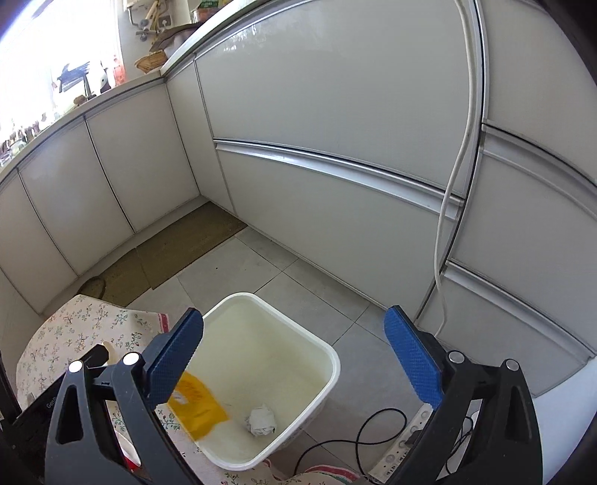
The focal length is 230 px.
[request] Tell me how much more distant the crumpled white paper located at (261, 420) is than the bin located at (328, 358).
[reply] 9.1 cm
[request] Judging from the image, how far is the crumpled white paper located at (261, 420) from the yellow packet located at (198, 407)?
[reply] 20.6 cm
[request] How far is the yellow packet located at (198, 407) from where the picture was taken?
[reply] 23.4 cm
